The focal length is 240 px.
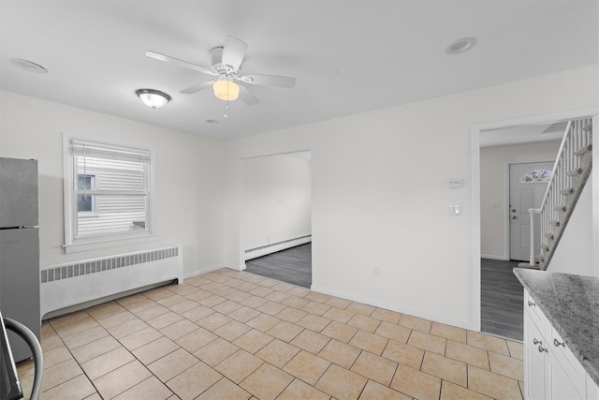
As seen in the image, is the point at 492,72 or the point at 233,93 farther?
the point at 492,72

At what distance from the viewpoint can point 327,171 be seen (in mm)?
3527

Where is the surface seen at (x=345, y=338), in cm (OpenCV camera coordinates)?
(46, 138, 242)

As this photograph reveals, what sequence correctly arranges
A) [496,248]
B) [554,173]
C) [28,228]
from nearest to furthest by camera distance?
[28,228] < [554,173] < [496,248]

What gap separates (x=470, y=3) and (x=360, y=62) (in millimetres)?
777

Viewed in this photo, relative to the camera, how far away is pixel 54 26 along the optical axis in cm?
159

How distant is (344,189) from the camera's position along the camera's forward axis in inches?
133

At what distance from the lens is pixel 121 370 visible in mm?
1995

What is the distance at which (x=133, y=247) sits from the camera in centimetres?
354

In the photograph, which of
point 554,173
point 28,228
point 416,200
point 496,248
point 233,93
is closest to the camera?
point 233,93

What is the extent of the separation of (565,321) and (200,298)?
140 inches

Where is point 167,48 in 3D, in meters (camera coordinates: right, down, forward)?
(-0.99, -1.13, 1.81)

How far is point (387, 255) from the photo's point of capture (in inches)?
121

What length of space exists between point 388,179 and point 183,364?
9.34 ft

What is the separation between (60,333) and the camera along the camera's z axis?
253cm

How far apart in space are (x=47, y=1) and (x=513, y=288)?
5547 mm

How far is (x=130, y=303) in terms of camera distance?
3232mm

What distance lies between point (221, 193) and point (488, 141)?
212 inches

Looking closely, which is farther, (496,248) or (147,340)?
(496,248)

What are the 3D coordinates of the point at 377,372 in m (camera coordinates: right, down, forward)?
(0.63, 1.39, 1.96)

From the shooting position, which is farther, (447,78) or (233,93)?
(447,78)

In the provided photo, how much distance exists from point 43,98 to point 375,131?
12.8 ft

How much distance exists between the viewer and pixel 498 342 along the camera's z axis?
232cm
